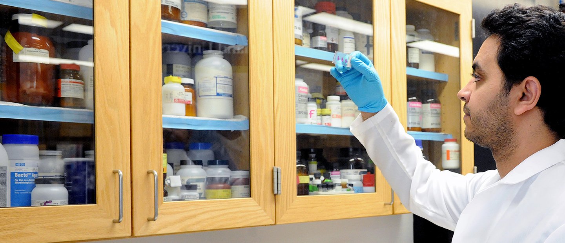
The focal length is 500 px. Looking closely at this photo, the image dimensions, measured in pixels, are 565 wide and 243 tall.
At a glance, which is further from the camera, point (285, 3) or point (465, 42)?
point (465, 42)

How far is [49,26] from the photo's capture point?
1.24 meters

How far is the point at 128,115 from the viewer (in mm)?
1280

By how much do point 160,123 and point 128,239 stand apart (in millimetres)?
666

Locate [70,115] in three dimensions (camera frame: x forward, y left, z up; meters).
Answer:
(1.24, 0.52, 0.01)

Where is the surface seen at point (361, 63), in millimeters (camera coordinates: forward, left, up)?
(1602, -252, 184)

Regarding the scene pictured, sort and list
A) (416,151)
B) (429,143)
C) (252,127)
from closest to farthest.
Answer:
1. (252,127)
2. (416,151)
3. (429,143)

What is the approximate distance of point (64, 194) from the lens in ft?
3.97

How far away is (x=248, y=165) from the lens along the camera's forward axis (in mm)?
1547

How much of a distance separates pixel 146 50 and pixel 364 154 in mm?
1015

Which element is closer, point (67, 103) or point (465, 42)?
point (67, 103)

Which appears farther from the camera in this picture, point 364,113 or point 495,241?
point 364,113

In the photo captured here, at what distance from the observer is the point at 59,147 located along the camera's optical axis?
1236 millimetres

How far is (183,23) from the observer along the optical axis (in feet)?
4.86

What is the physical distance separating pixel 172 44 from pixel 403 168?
923 millimetres

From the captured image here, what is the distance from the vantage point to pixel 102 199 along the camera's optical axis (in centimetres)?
123

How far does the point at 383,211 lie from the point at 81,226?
117 centimetres

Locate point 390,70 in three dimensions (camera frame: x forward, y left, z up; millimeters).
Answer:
(1983, -424, 201)

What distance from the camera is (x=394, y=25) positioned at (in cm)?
201

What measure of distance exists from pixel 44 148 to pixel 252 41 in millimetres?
664

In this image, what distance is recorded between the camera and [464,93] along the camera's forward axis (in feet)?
5.17

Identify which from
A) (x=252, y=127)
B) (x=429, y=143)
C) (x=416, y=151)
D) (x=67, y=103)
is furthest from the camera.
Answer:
(x=429, y=143)

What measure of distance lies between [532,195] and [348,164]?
74 cm
